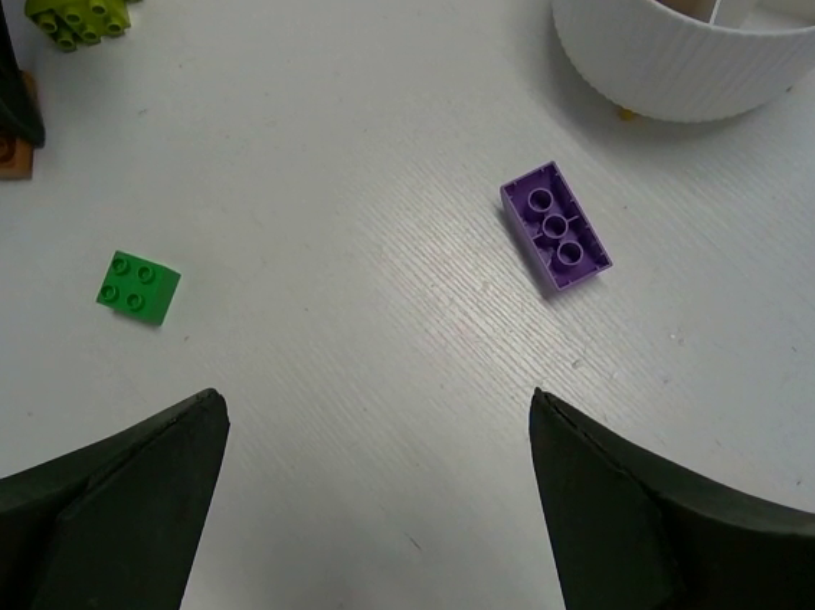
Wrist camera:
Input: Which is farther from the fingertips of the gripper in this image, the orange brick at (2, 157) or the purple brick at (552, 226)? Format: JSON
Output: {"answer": "orange brick"}
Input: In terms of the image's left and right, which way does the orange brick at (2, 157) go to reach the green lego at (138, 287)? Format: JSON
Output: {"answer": "right"}
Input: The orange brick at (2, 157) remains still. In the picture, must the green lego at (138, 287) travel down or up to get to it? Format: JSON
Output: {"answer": "up"}
